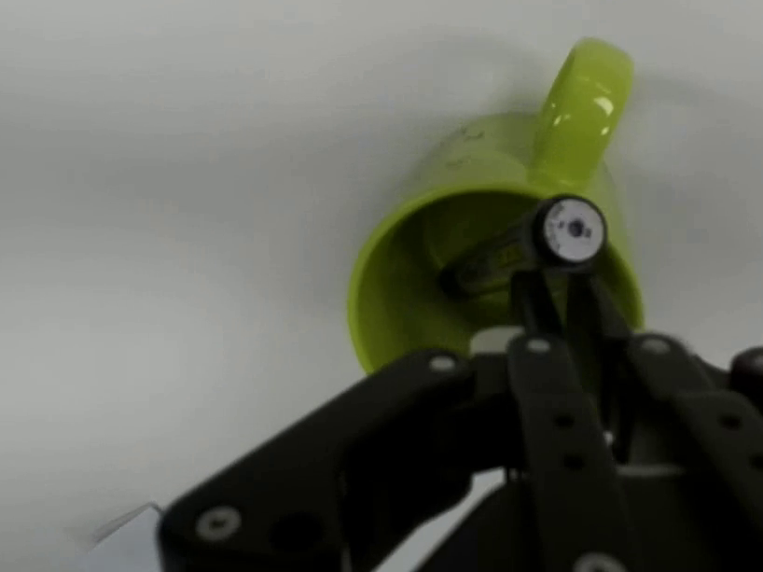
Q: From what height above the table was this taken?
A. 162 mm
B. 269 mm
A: B. 269 mm
